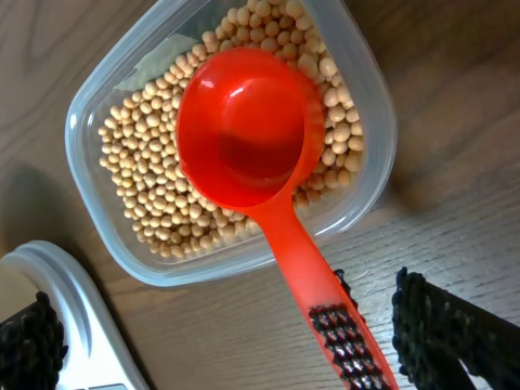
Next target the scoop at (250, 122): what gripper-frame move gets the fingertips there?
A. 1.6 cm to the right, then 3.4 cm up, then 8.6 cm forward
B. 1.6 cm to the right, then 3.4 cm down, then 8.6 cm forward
A.
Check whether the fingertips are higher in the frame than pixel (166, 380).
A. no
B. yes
B.
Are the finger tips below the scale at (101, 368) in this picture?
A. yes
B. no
B.
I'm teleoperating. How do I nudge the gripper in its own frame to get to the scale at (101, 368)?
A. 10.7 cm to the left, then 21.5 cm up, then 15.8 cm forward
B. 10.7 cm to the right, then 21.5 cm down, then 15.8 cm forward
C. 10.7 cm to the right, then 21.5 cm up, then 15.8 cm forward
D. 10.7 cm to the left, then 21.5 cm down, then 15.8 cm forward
D.
